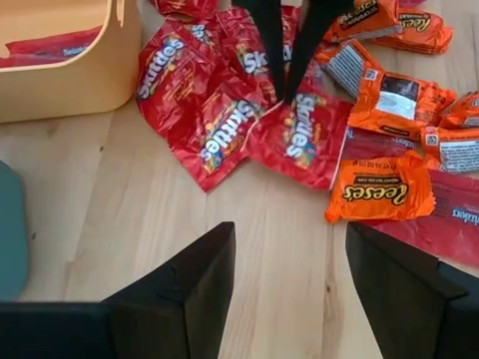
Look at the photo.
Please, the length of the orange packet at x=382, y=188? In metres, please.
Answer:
0.065
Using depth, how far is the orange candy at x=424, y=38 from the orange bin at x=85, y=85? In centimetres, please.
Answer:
27.3
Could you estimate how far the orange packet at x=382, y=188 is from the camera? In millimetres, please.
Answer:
228
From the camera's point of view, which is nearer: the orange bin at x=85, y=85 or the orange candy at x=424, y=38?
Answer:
orange bin
